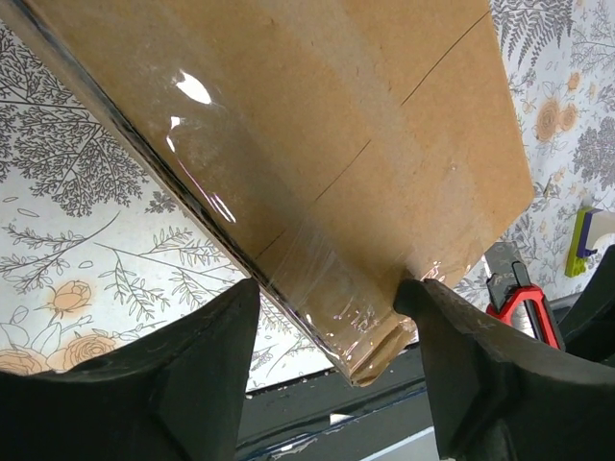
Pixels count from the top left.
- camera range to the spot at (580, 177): 49 centimetres.
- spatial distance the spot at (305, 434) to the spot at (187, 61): 35 centimetres.
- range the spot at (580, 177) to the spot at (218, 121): 53 centimetres.
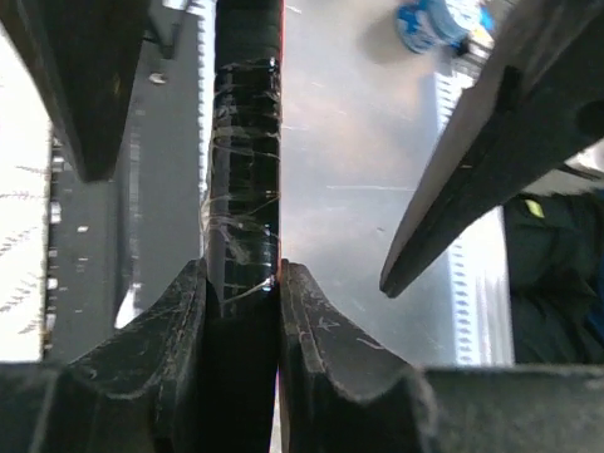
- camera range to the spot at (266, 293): 12 centimetres.
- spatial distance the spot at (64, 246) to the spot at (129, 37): 26 centimetres.
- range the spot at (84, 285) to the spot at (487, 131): 34 centimetres.
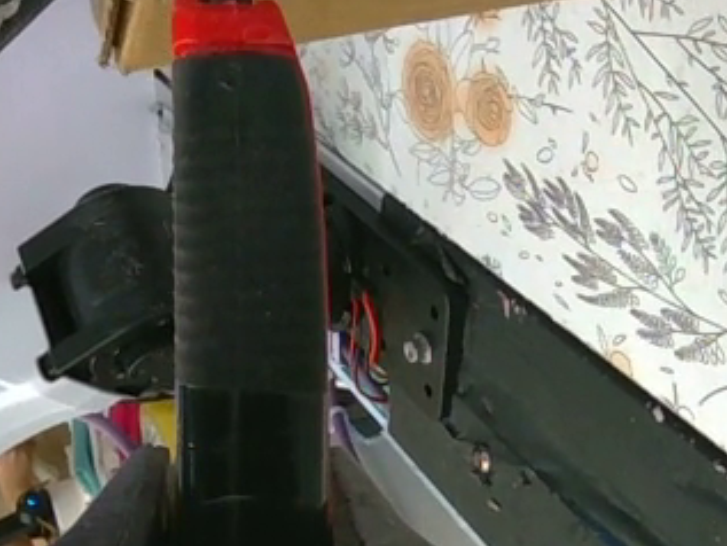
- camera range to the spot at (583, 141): 33 centimetres.
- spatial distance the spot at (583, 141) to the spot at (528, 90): 3 centimetres.
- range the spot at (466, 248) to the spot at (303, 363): 30 centimetres.
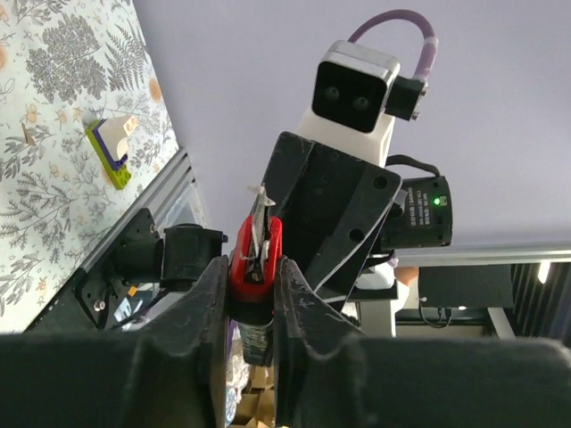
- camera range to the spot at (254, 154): 78 centimetres.
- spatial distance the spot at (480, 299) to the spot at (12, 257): 104 centimetres.
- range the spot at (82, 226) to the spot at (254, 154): 39 centimetres.
